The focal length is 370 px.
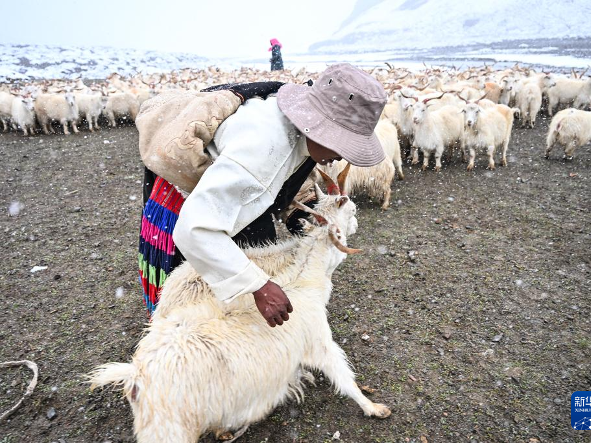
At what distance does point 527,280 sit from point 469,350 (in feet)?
4.01

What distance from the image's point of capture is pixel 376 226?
474 cm

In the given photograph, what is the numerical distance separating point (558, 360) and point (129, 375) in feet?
8.99

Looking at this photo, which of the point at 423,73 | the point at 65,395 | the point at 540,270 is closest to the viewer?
the point at 65,395

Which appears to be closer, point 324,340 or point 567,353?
point 324,340

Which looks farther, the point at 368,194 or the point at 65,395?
the point at 368,194

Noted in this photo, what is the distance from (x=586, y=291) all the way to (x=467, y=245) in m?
1.13

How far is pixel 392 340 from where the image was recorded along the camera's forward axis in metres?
2.82

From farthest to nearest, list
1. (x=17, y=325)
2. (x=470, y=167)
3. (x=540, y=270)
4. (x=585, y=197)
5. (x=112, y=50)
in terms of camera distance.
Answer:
(x=112, y=50) > (x=470, y=167) > (x=585, y=197) > (x=540, y=270) > (x=17, y=325)

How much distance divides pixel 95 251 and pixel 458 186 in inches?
205

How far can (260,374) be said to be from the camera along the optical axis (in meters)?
1.70

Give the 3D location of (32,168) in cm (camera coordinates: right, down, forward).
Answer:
(-488, -98, 672)

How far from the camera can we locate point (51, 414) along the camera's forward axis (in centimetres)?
224

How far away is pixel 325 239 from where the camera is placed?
2.20m

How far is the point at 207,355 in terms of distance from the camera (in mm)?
1566

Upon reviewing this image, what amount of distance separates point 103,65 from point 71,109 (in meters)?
25.8

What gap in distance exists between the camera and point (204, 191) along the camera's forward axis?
1.23m

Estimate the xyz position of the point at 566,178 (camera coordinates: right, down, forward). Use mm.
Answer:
(4211, -667, 5744)

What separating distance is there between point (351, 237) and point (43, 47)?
5414 centimetres

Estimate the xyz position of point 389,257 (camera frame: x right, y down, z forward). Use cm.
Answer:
(102, 39, 396)

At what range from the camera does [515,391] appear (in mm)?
2353

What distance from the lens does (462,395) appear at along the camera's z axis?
234 cm
